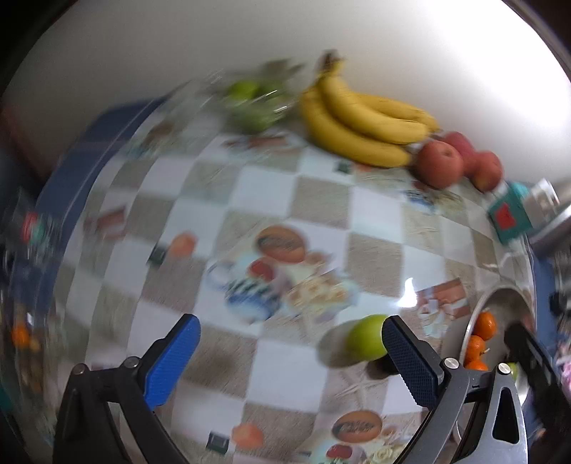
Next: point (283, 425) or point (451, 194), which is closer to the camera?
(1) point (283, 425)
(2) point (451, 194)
(1) point (283, 425)

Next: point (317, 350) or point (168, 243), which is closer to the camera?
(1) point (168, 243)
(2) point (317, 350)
(2) point (317, 350)

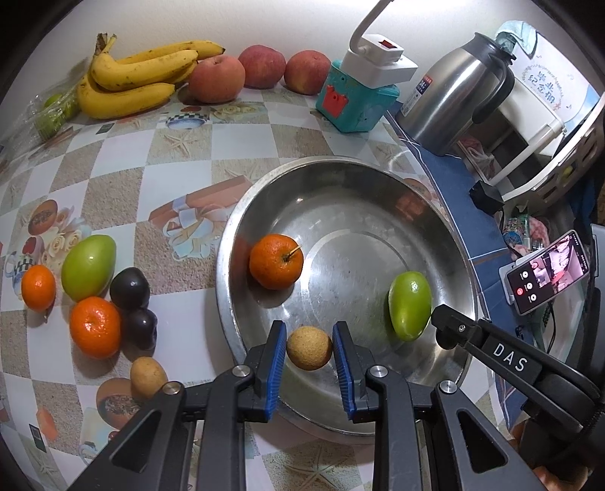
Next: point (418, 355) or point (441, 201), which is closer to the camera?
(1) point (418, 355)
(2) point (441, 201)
(1) point (418, 355)

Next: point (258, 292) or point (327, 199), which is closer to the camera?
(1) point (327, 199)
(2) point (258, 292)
(2) point (258, 292)

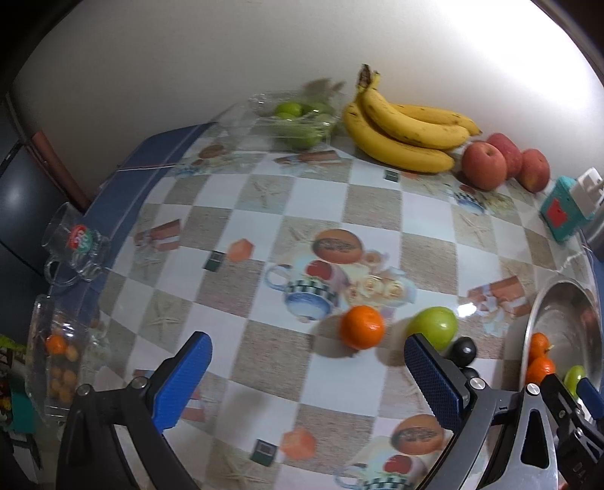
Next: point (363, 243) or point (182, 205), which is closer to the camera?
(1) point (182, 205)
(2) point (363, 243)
(2) point (363, 243)

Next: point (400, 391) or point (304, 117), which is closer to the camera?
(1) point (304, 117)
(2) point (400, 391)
(2) point (400, 391)

